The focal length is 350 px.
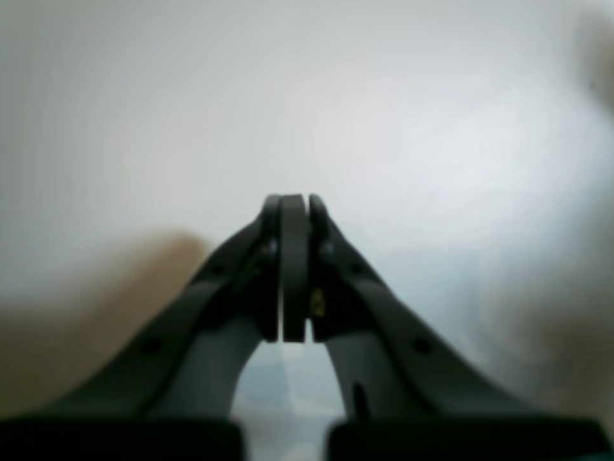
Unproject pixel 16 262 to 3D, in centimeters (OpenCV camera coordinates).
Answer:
(-16.0, 1.7, 18.3)

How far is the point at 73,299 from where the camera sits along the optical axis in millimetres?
185

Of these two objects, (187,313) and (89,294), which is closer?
(187,313)

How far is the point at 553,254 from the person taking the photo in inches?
7.43

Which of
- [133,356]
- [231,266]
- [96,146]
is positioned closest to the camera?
[133,356]

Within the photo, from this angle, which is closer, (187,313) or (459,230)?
(187,313)

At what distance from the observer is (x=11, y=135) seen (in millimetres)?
179

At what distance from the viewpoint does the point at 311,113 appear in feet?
0.600

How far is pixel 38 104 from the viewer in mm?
179

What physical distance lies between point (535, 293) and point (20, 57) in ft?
0.990

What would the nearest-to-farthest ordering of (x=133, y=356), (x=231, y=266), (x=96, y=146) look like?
(x=133, y=356), (x=231, y=266), (x=96, y=146)

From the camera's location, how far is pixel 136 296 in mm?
185

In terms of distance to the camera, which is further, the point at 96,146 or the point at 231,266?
the point at 96,146

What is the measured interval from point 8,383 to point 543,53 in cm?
34.2

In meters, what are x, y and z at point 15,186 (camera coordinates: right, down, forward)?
(-0.159, -0.024, 0.181)

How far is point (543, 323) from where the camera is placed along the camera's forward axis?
189 mm

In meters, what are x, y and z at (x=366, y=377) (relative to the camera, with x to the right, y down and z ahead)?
(0.013, 0.032, 0.075)

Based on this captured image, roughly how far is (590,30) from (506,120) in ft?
0.207

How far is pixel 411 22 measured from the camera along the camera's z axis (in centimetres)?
18.2

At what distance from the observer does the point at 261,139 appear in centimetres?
18.3

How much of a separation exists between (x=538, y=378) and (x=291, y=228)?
6.88 inches

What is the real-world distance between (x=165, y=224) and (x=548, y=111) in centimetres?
21.0

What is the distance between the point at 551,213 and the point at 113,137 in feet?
0.772
